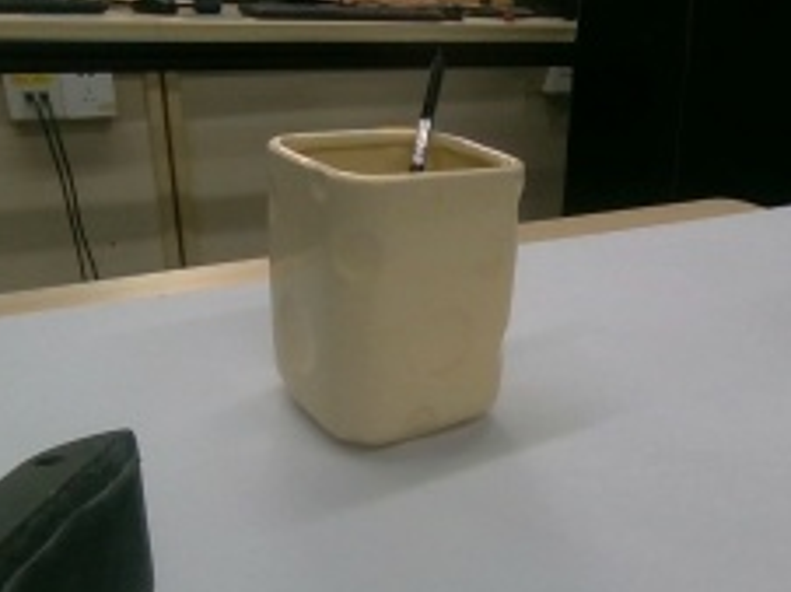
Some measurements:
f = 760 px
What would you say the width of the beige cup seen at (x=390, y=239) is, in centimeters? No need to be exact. Maybe 9 cm.
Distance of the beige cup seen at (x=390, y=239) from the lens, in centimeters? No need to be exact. It's about 26 cm away.
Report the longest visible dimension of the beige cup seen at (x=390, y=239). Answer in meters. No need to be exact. 0.13 m, roughly.
